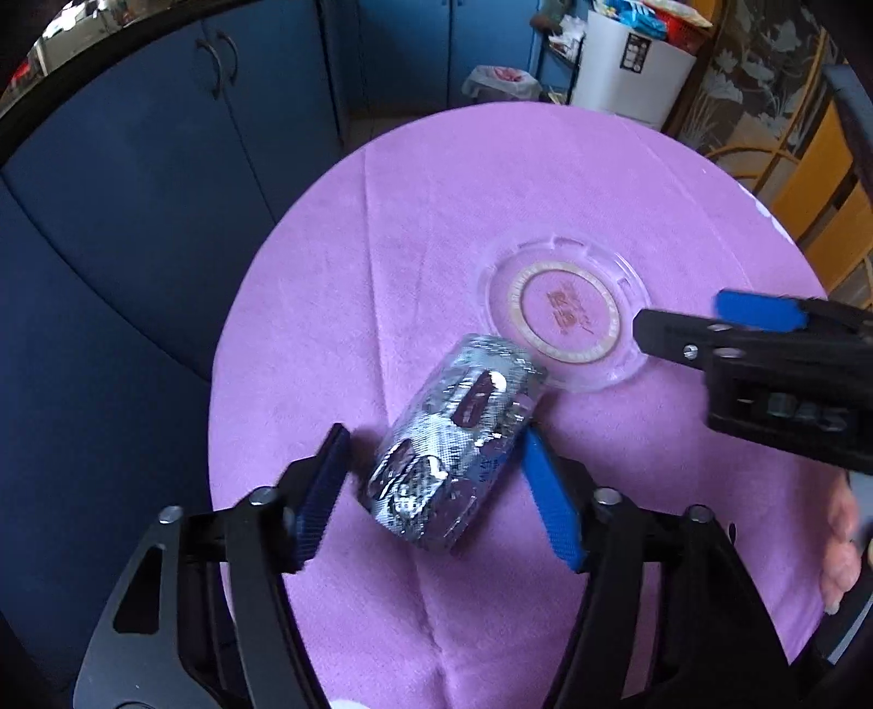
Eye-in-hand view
**Any idea how far the crushed silver can at (453, 453) is from the purple round table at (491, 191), in centimetres?**
15.5

**Is the width of the crushed silver can above 8.1 centimetres? (yes/no)**
No

**Of the two, the crushed silver can and the purple round table, which one is farther back?**
purple round table

